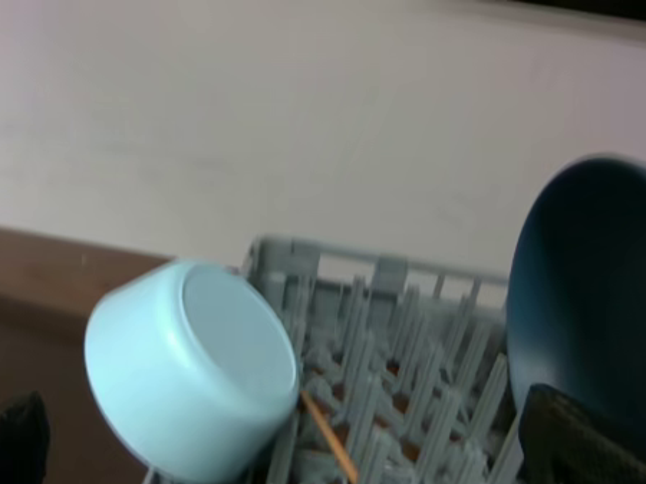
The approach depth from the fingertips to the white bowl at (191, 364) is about 0.09 metres.
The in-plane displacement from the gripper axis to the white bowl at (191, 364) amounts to 0.04 metres to the left and 0.05 metres down.
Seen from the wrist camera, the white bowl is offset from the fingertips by 0.04 metres to the left.
